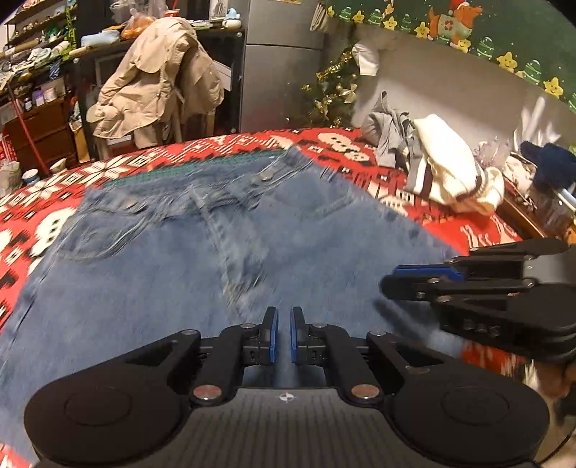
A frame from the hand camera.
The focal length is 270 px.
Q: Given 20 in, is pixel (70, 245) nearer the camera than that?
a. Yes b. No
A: a.
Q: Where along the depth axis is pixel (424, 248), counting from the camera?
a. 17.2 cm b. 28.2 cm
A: b.
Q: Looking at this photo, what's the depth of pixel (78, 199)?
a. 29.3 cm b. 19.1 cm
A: a.
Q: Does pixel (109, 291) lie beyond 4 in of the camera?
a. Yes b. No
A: a.
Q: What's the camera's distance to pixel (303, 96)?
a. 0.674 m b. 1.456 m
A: b.
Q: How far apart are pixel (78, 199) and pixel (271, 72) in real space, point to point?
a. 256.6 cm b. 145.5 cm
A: b.
